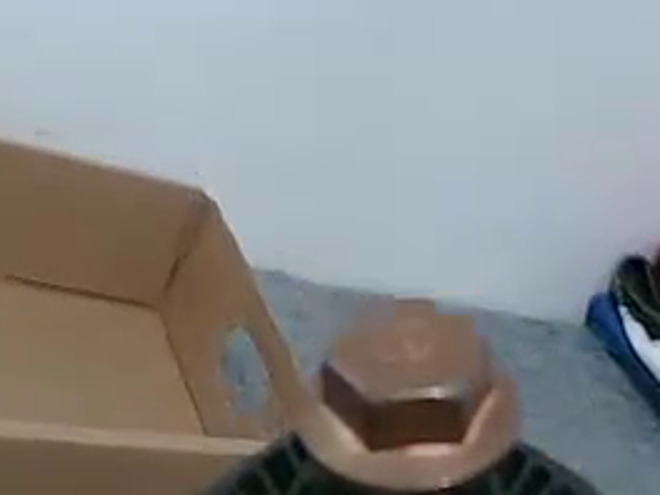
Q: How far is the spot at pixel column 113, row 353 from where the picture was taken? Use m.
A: Roughly 0.509m.
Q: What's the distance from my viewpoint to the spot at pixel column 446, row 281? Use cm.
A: 71.5cm or so.
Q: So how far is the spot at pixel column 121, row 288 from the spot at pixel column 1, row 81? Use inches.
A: Roughly 4.2in.
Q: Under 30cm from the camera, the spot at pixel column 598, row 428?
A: no
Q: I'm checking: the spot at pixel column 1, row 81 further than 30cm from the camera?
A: yes
